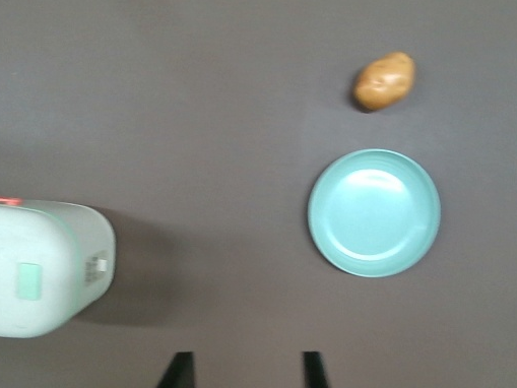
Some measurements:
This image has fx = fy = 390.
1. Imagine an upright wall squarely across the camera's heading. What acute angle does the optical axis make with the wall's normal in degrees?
86
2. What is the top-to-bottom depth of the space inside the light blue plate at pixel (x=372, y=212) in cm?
1.5
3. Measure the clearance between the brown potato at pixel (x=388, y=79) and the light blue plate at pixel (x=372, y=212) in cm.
5.6
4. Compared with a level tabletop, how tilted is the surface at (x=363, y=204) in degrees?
1
